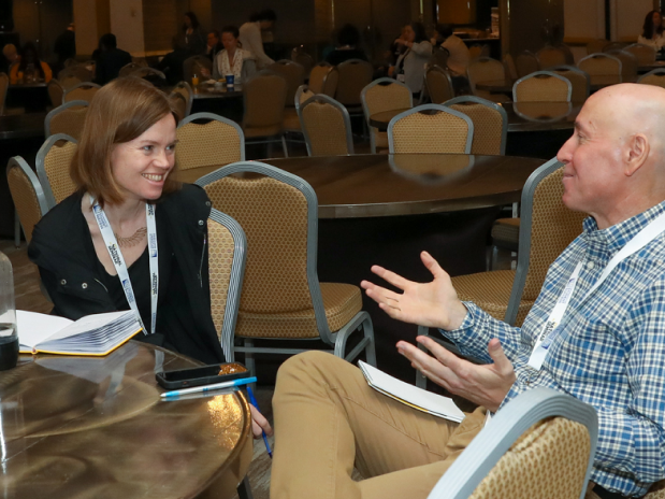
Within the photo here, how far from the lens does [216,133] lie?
4575 mm

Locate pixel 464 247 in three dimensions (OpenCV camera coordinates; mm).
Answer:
(473, -6, 3364)

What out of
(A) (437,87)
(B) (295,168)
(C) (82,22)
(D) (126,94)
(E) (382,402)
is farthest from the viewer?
(C) (82,22)

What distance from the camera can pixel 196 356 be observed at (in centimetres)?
230

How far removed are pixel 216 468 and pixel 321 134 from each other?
182 inches

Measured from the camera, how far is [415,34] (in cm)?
1084

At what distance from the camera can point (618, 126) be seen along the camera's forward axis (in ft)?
5.18

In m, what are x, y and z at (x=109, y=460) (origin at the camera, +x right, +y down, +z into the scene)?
(-0.30, 0.29, 1.28)

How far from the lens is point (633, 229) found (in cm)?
155

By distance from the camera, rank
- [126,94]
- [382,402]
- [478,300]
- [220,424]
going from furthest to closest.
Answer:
[478,300], [126,94], [382,402], [220,424]

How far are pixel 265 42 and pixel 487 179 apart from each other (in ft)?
38.1

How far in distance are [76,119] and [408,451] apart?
4.22 m

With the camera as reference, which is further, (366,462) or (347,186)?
(347,186)

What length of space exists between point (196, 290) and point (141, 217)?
22 centimetres

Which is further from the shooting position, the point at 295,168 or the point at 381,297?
the point at 295,168

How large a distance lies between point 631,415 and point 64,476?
0.81 m

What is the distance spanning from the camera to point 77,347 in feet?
5.76

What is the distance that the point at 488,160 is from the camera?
3.86m

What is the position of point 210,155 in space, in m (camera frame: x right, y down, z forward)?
(-0.59, -0.45, 4.56)

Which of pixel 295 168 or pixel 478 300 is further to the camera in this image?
pixel 295 168

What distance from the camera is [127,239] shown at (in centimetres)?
223

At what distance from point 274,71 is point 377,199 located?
5.78 meters

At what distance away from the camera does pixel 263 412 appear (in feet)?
10.7
